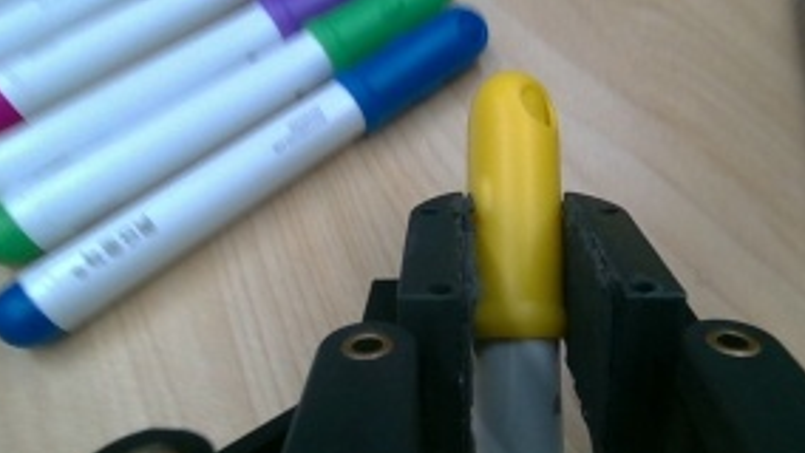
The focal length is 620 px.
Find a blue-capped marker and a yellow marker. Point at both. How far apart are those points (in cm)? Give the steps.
Blue-capped marker: at (100, 264), depth ≈ 12.9 cm
Yellow marker: at (511, 120), depth ≈ 11.1 cm
Gap in the image plane ≈ 9.0 cm
Depth gap = 12.9 - 11.1 = 1.8 cm
Straight-line distance = √(gap in the image plane² + depth gap²) = √(9.0² + 1.8²) = 9.2 cm
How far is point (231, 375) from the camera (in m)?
0.132
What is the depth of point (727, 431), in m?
0.056
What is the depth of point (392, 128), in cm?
16.7
